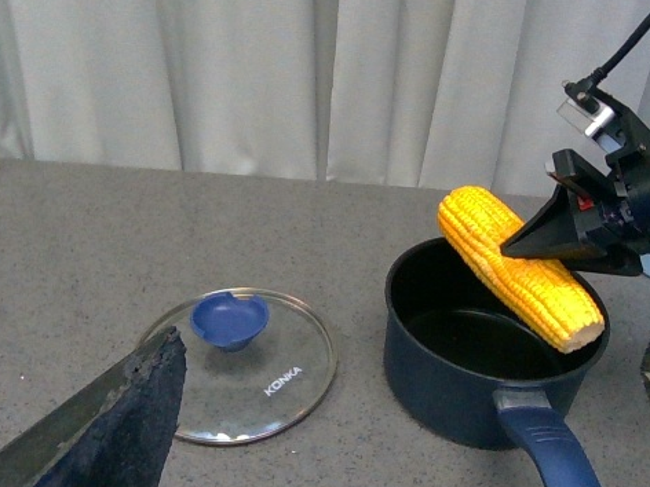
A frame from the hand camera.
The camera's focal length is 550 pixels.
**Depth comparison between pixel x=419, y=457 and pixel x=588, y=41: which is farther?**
Pixel x=588, y=41.

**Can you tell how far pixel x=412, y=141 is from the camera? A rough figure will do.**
711 mm.

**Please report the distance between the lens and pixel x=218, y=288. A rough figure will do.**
552 mm.

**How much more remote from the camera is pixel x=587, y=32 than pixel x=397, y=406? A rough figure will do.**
176 mm.

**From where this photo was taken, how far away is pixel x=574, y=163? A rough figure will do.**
308 mm.

